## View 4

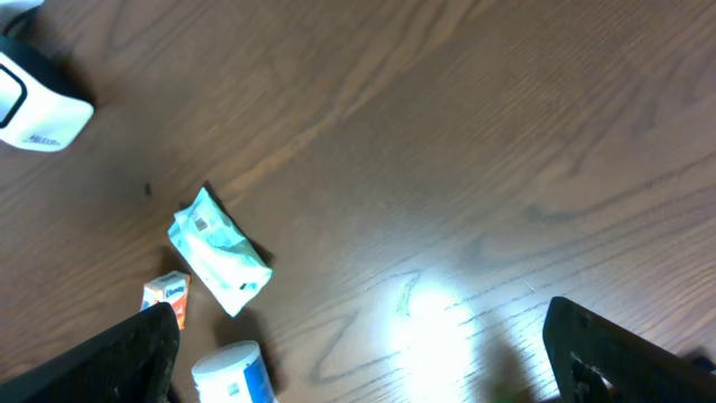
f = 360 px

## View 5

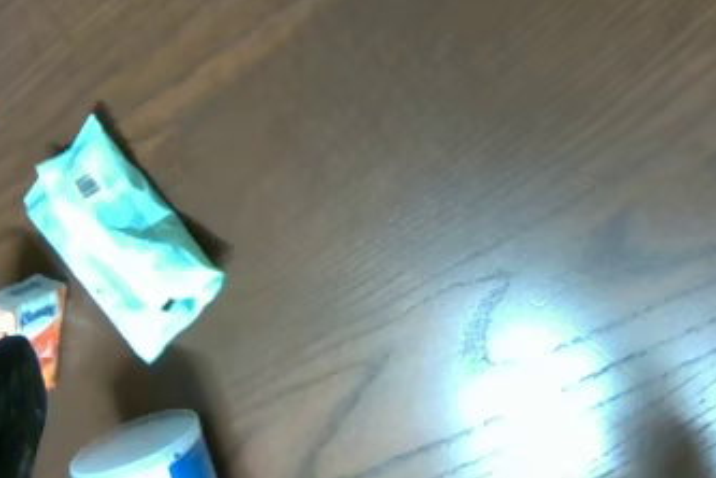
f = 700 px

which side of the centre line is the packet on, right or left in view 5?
left
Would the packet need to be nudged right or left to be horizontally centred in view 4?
right
